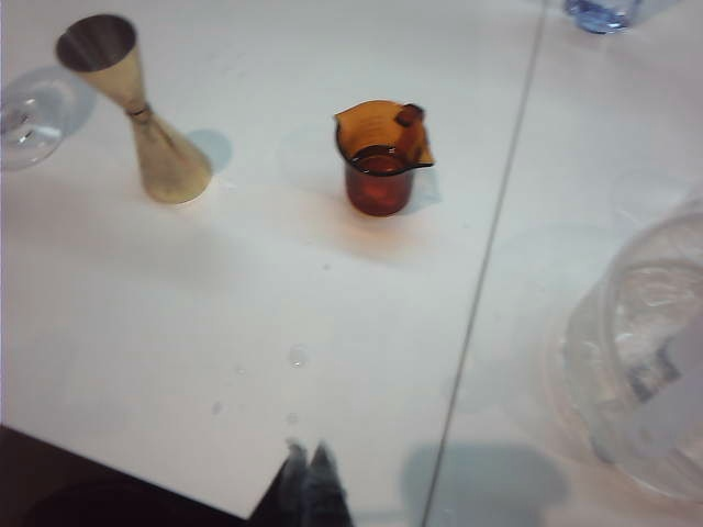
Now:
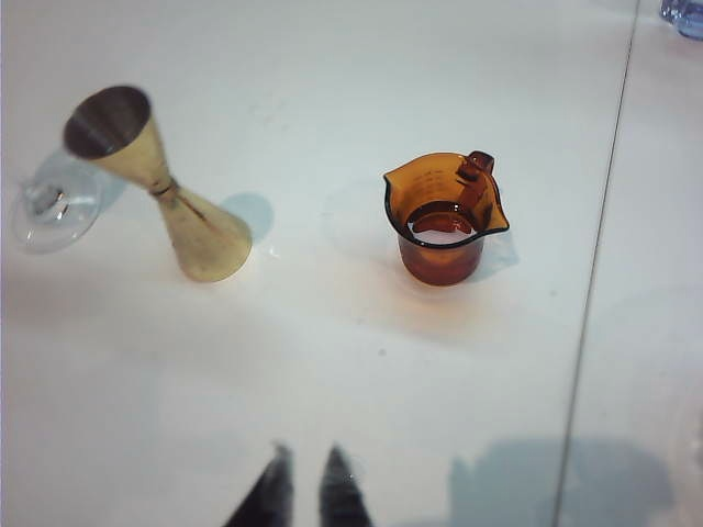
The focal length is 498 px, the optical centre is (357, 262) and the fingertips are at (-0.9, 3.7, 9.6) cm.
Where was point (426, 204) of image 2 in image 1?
[369, 147]
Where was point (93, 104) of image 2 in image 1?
[84, 26]
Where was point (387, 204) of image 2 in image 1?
[337, 139]
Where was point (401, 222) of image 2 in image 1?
[348, 156]
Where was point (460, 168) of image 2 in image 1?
[398, 116]
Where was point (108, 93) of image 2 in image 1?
[96, 19]
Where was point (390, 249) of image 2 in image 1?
[336, 185]
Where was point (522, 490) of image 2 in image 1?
[432, 372]
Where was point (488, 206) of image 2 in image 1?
[418, 147]
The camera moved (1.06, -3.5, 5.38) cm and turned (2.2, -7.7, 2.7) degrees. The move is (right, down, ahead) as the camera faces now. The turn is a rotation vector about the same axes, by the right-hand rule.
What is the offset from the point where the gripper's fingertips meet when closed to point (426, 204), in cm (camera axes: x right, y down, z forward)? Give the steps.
Same point in image 1: (369, 147)
Lens distortion: small
With the camera's turn undone = (369, 147) rotated by (-2.2, 7.7, -2.7) degrees = (431, 164)
Disparity in y = 164 - 204 = -40 px
Pixels from centre = 164 - 262 = -98 px
Depth = (focal length · move down - pixels from centre · move ahead) / disparity = (498 · (-3.5) - (-98) · 5.38) / (-40) = (-1743 - (-527.24)) / (-40) = -1215.76 / (-40) = 30.4 cm
Right of the camera = (x - centre x) · depth / focal length = (426 - 357) · 30.4 / 498 = 4.2 cm
Down from the camera = (y - centre y) · depth / focal length = (204 - 262) · 30.4 / 498 = -3.5 cm
Offset = (right, down, depth) - fingertips = (4.2, -3.5, 30.4) - (-0.9, 3.7, 9.6) = (5.1, -7.2, 20.8) cm
Between the fingers? no
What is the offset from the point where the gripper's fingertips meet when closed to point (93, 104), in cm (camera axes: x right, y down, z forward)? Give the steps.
Same point in image 1: (84, 26)
Lens distortion: small
With the camera's turn undone = (84, 26) rotated by (-2.2, 7.7, -2.7) degrees = (160, 73)
Disparity in x = 160 - 93 = 67 px
Pixels from centre = 160 - 357 = -197 px
Depth = (focal length · move right - pixels from centre · move ahead) / disparity = (498 · 1.06 - (-197) · 5.38) / 67 = (527.88 - (-1059.86)) / 67 = 1587.74 / 67 = 23.7 cm
Right of the camera = (x - centre x) · depth / focal length = (93 - 357) · 23.7 / 498 = -12.6 cm
Down from the camera = (y - centre y) · depth / focal length = (104 - 262) · 23.7 / 498 = -7.5 cm
Offset = (right, down, depth) - fingertips = (-12.6, -7.5, 23.7) - (-0.9, 3.7, 9.6) = (-11.7, -11.2, 14.1) cm
Between the fingers? no
